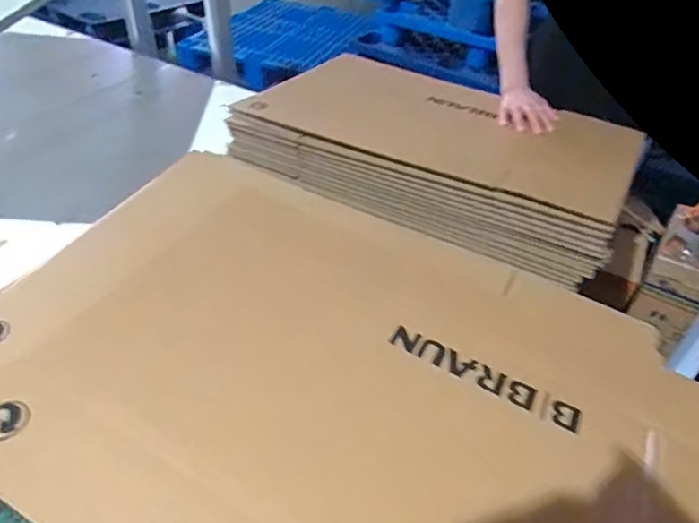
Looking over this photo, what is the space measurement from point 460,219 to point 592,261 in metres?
0.24

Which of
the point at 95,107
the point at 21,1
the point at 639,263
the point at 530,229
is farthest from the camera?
the point at 639,263

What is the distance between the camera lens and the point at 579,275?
87.3 centimetres

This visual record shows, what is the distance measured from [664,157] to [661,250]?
434 mm

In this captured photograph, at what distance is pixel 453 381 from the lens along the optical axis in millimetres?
561

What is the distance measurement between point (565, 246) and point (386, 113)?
56.6cm

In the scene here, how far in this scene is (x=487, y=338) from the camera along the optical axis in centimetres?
81.5

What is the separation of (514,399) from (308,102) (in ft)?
2.92

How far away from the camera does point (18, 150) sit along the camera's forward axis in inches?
51.33

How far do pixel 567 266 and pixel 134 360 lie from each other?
0.69 m

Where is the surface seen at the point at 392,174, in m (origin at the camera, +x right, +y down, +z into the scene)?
(0.086, -0.173, 1.020)

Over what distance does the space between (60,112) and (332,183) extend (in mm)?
857

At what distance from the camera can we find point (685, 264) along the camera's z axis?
1668 mm

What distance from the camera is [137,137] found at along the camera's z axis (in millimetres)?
1537

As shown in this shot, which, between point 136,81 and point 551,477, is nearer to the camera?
point 551,477

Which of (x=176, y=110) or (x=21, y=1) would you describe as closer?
(x=21, y=1)

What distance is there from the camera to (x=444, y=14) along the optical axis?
2575mm

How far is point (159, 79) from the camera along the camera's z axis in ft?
5.53

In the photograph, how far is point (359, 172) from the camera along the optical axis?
1.05 metres

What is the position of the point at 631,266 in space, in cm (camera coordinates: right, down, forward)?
(95.5, 1.7, 174.5)

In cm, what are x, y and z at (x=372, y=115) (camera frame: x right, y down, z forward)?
(5.5, -35.1, 124.3)

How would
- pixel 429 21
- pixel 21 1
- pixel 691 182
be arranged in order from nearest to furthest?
1. pixel 21 1
2. pixel 691 182
3. pixel 429 21

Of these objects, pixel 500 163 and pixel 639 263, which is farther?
pixel 639 263
